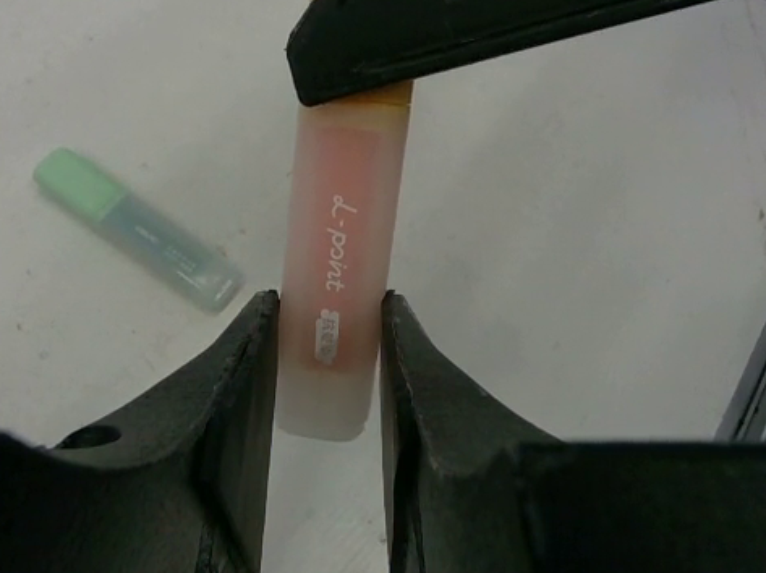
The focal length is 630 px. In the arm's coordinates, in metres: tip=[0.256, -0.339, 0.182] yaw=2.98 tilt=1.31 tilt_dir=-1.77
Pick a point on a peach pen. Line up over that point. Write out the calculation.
Peach pen: at (352, 140)
Spot straight below the gripper: (339, 305)
Gap right in the picture ≈ -0.002 m
Gap up in the picture ≈ 0.024 m
Picture right, in the arm's axes = (cos(yaw), sin(yaw)) = (cos(2.98), sin(2.98)) = (-0.987, 0.161)
Picture up, in the arm's axes = (-sin(yaw), cos(yaw)) = (-0.161, -0.987)
Move = gap right × picture right + gap up × picture up = -0.002 × (-0.987, 0.161) + 0.024 × (-0.161, -0.987) = (-0.002, -0.024) m
Goal = tip + move = (0.256, -0.339) + (-0.002, -0.024) = (0.254, -0.363) m
Distance to move = √((-0.002)² + (-0.024)²) = 0.024 m
Already lined up (within 0.02 m)? 0.024 ≥ 0.02, so no
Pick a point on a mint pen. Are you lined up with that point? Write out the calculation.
Mint pen: at (187, 261)
Spot straight below the gripper: (339, 305)
Gap right in the picture ≈ -0.058 m
Gap up in the picture ≈ 0.070 m
Picture right, in the arm's axes = (cos(yaw), sin(yaw)) = (cos(2.98), sin(2.98)) = (-0.987, 0.161)
Picture up, in the arm's axes = (-sin(yaw), cos(yaw)) = (-0.161, -0.987)
Move = gap right × picture right + gap up × picture up = -0.058 × (-0.987, 0.161) + 0.070 × (-0.161, -0.987) = (0.046, -0.078) m
Goal = tip + move = (0.256, -0.339) + (0.046, -0.078) = (0.302, -0.417) m
Distance to move = √(0.046² + (-0.078)²) = 0.091 m
Lined up (within 0.02 m)? 0.091 ≥ 0.02, so no
